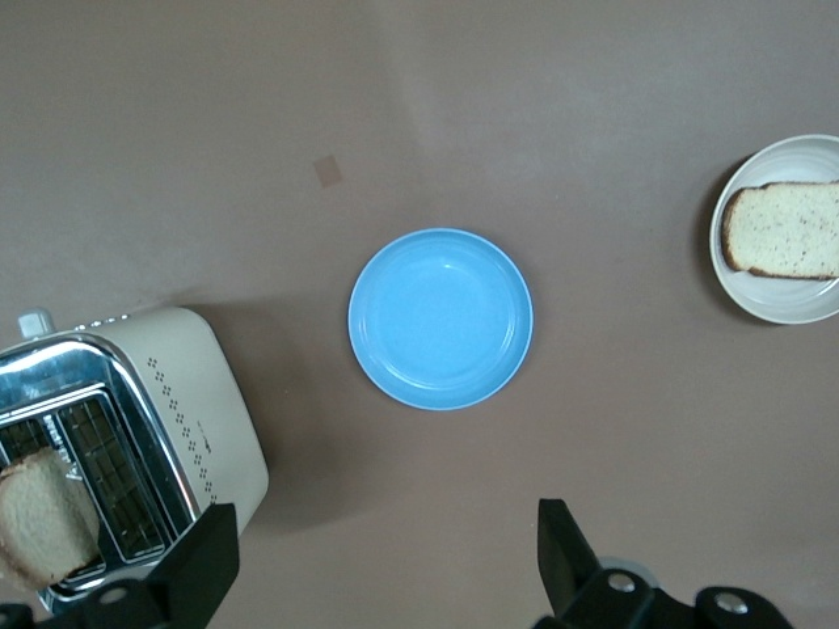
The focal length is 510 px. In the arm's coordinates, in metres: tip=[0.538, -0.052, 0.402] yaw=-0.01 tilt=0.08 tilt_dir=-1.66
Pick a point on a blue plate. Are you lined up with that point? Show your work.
Blue plate: pixel (441, 317)
Going straight down, the gripper lands at: (416, 316)
Error right in the image ≈ 0.027 m
Error up in the image ≈ -0.002 m
Image right, in the arm's axes = (cos(yaw), sin(yaw)) = (cos(-0.01), sin(-0.01)) = (1.000, -0.010)
Image up, in the arm's axes = (-sin(yaw), cos(yaw)) = (0.010, 1.000)
Move = error right · image right + error up · image up = 0.027 · (1.000, -0.010) + (-0.002) · (0.010, 1.000) = (0.027, -0.002) m
New position = tip + move = (0.538, -0.052) + (0.027, -0.002) = (0.565, -0.054) m
Distance to move = √(0.027² + (-0.002)²) = 0.027 m
Lined up (within 0.02 m)? 0.027 ≥ 0.02, so no
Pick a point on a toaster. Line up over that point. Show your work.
Toaster: pixel (198, 392)
Going straight down, the gripper lands at: (416, 316)
Error right in the image ≈ -0.203 m
Error up in the image ≈ -0.053 m
Image right, in the arm's axes = (cos(yaw), sin(yaw)) = (cos(-0.01), sin(-0.01)) = (1.000, -0.010)
Image up, in the arm's axes = (-sin(yaw), cos(yaw)) = (0.010, 1.000)
Move = error right · image right + error up · image up = -0.203 · (1.000, -0.010) + (-0.053) · (0.010, 1.000) = (-0.204, -0.051) m
New position = tip + move = (0.538, -0.052) + (-0.204, -0.051) = (0.334, -0.103) m
Distance to move = √((-0.204)² + (-0.051)²) = 0.210 m
Lined up before moving (within 0.02 m)? 0.210 ≥ 0.02, so no
